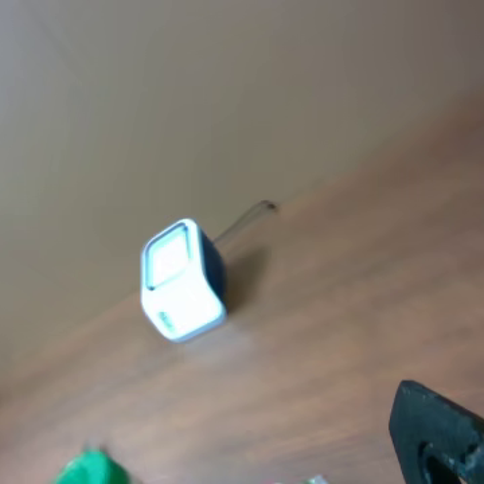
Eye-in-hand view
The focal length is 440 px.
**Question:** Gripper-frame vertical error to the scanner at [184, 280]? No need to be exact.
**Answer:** 18 cm down.

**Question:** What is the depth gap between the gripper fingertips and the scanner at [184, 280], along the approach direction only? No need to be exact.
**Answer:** 36 cm.

